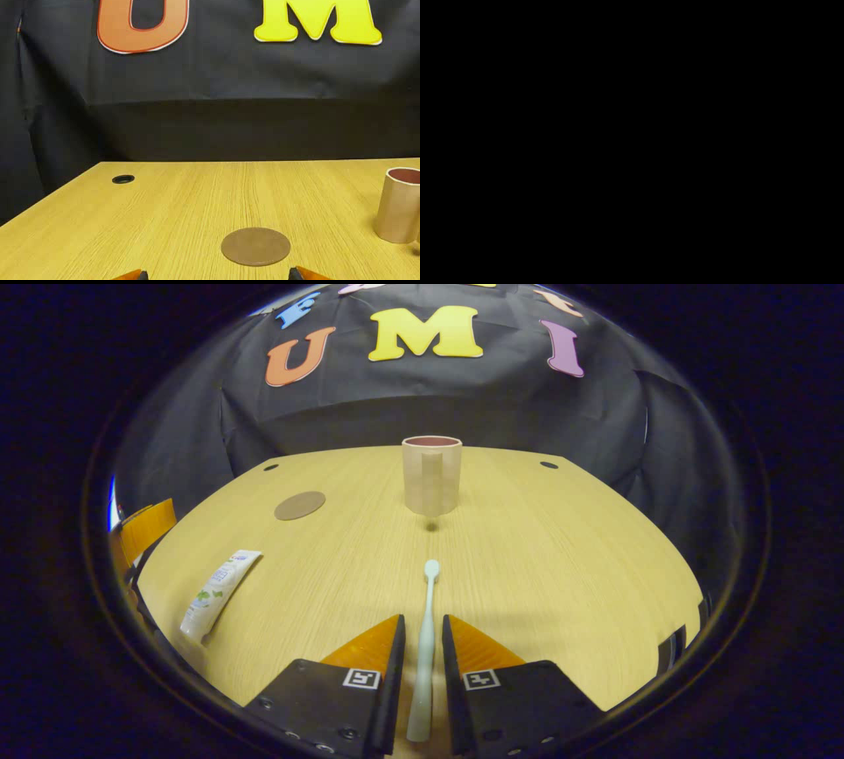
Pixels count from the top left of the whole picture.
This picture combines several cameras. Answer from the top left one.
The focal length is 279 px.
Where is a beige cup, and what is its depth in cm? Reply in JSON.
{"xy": [408, 205], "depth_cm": 28.5}
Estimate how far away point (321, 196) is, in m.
0.476
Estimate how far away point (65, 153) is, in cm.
69.5
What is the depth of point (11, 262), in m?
0.272
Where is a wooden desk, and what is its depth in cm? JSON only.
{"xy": [154, 207], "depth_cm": 45.3}
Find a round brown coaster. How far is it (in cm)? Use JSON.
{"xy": [255, 246], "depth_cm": 33.7}
